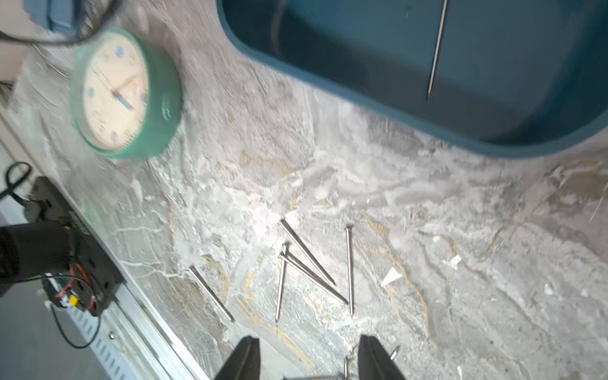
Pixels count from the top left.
What depth would a depth sensor at the camera report for pixel 376,76? 21.6 centimetres
If I'm looking through this camera, how far away is pixel 416,138? 20.8 centimetres
If I drew a straight line from pixel 416,375 to pixel 350,22, how long would it be? 27.7 centimetres
How far from pixel 416,138 is pixel 369,256? 9.9 centimetres
